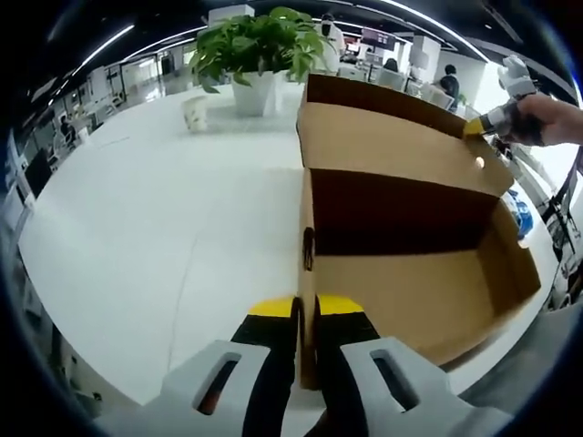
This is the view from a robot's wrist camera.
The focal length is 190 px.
Point (209,127) and the white table at (138,237): which one is nearer to the camera?
white table at (138,237)
Check whether point (210,212) lies at a greater depth than point (317,127). (Y/N)
Y.
In terms of distance to the camera, which is greater: the lid at (391,146) or point (230,157)?
point (230,157)
Which is the more distant of point (176,281) and point (276,322)?
point (176,281)
